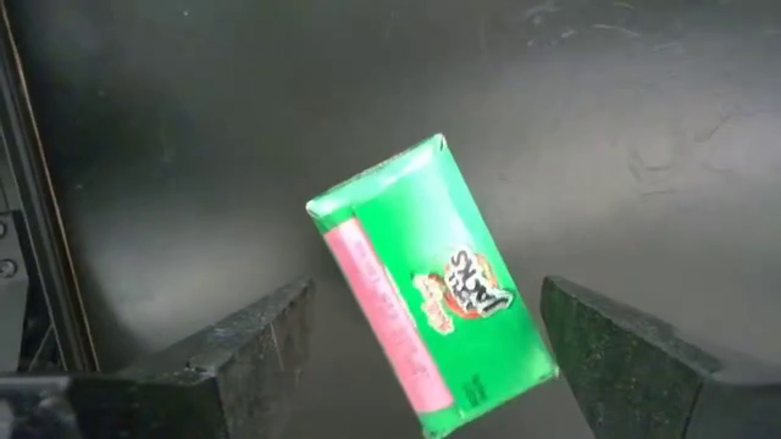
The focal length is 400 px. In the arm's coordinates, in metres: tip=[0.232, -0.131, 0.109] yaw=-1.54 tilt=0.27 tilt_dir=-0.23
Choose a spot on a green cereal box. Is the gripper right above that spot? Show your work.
Green cereal box: pixel (430, 288)
Spot straight below the gripper: (430, 291)
Offset right in the image ≈ 0.000 m
Offset up in the image ≈ 0.002 m
Image right, in the arm's axes = (cos(yaw), sin(yaw)) = (cos(-1.54), sin(-1.54)) = (0.031, -1.000)
Image up, in the arm's axes = (-sin(yaw), cos(yaw)) = (1.000, 0.031)
Move = offset right × image right + offset up × image up = 0.000 × (0.031, -1.000) + 0.002 × (1.000, 0.031) = (0.002, 0.000) m
New position = tip + move = (0.232, -0.131) + (0.002, 0.000) = (0.234, -0.131) m
Distance to move = √(0.002² + 0.000²) = 0.002 m
Lined up (within 0.02 m)? 0.002 < 0.02, so yes
